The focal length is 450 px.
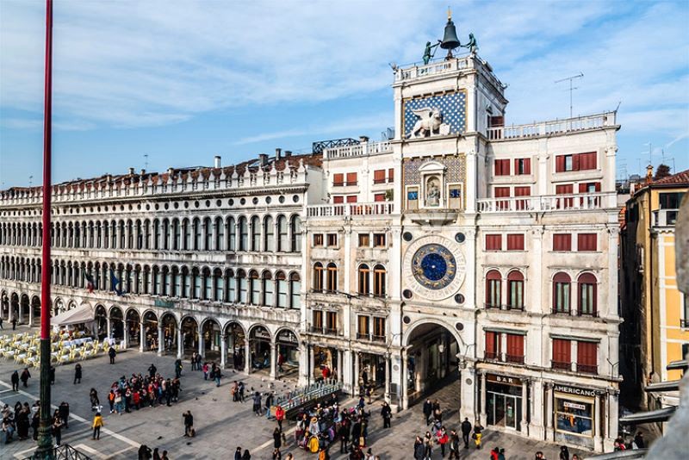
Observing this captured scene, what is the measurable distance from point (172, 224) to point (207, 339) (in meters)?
12.2

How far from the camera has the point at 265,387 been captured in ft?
116

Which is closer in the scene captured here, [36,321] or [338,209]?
[338,209]

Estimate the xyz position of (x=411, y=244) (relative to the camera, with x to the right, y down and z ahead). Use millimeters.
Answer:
(4744, 1010, 32094)

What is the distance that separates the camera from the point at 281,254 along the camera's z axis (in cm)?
3778

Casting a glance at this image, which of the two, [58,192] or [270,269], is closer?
[270,269]

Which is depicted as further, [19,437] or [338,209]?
[338,209]

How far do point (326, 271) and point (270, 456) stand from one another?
577 inches

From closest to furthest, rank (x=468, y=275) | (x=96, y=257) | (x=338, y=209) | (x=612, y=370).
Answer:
(x=612, y=370) < (x=468, y=275) < (x=338, y=209) < (x=96, y=257)

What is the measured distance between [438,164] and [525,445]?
716 inches

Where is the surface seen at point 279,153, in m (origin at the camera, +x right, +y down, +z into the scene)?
(-6.83, -8.00, 47.41)

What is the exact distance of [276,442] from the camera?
23.9 metres

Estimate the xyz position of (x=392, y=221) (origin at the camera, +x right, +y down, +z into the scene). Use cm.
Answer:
(347, -59, 3281)

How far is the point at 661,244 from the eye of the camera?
26.4 m

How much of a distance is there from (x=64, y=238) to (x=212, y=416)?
121 ft

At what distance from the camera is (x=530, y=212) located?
27.9m

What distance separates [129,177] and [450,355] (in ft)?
138

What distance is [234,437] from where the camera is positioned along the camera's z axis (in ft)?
87.3

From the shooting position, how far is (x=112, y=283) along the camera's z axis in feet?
156

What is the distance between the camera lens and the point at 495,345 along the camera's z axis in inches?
1143

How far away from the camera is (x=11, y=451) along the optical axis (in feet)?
80.4

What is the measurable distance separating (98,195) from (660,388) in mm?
54993

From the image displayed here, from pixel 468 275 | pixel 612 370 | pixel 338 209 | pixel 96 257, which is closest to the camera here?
pixel 612 370
